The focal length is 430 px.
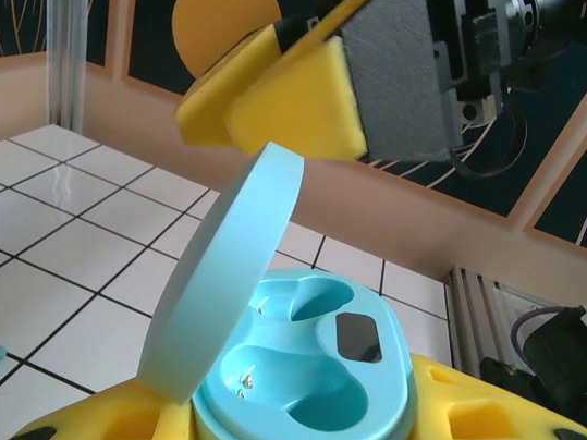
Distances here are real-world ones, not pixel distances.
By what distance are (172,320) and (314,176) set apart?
2.189 ft

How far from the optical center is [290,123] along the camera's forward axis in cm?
12.3

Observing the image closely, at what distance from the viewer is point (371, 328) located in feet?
0.283

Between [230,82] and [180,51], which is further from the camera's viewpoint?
[180,51]

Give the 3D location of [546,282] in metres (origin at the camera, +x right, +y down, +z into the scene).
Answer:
(0.417, 0.103, 0.708)

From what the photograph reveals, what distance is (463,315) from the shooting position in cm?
61.4

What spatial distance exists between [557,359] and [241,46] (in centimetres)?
38.4

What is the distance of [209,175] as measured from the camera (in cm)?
75.9

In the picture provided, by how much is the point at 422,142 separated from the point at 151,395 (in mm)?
103

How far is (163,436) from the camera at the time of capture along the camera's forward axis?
0.196ft

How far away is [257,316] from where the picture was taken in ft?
0.285

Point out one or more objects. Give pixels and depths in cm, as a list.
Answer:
- lid (221, 278): 6.1 cm
- case (303, 398): 7.6 cm

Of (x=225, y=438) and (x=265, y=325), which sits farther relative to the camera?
(x=265, y=325)

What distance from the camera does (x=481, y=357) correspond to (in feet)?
1.794

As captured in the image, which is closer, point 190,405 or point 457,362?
point 190,405

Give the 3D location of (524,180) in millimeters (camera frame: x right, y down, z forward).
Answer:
(347, -60, 647)

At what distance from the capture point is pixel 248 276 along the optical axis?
6.2 cm

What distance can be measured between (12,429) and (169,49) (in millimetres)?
565
